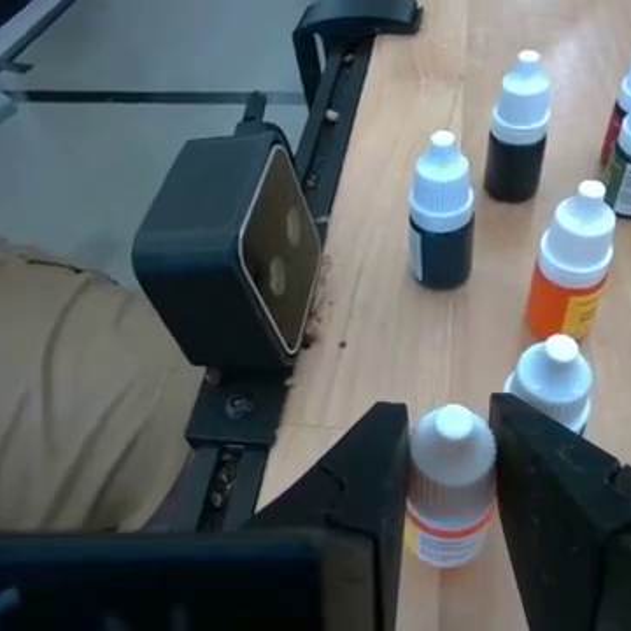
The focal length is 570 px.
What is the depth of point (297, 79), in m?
1.886
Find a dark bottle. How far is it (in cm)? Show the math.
Location: (521, 113)
Endpoints: (509, 202), (528, 51)
Span in pixels = sqrt((528 - 509)**2 + (202 - 51)**2) = 152 px
True span ~ 4.9 cm
Distance from the camera = focal length * true span / span in pixels = 570 * 4.9 / 152 = 18.4 cm
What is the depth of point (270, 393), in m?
0.156
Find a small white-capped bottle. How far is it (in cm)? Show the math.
Location: (549, 382)
Endpoints: (521, 354), (590, 395)
Span in pixels = sqrt((590 - 521)**2 + (395 - 354)**2) = 80 px
True span ~ 1.5 cm
Distance from the camera = focal length * true span / span in pixels = 570 * 1.5 / 80 = 10.7 cm
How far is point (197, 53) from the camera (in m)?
2.040
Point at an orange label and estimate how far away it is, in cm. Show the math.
Location: (560, 307)
Endpoints: (527, 300), (594, 313)
Span in pixels = sqrt((594 - 527)**2 + (313 - 300)**2) = 68 px
True span ~ 1.8 cm
Distance from the camera = focal length * true span / span in pixels = 570 * 1.8 / 68 = 15.1 cm
